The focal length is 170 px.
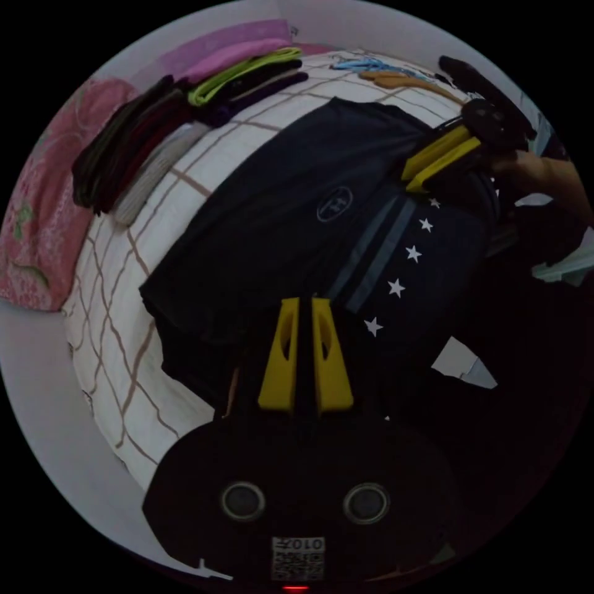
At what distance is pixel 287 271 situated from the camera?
8.11 inches

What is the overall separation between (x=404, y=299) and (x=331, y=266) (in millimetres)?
97

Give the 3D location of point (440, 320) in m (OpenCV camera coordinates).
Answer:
(0.185, 0.023, 0.181)

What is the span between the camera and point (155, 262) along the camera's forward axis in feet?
0.847

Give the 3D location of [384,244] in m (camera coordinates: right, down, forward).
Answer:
(0.107, -0.074, 0.196)

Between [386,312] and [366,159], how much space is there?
23.6 centimetres

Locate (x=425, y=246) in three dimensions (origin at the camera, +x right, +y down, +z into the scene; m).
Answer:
(0.169, -0.076, 0.189)

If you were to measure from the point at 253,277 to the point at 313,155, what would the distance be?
0.217 meters

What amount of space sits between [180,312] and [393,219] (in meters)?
0.329

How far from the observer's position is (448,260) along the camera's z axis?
18.4cm

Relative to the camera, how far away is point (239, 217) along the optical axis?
0.220m

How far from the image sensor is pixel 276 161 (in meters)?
0.223

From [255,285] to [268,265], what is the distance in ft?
0.094

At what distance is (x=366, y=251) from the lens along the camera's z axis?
0.197 metres

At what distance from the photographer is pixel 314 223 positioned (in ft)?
0.680

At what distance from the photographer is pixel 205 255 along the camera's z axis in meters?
0.224

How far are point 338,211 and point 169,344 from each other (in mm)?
315

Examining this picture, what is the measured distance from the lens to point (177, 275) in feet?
0.748
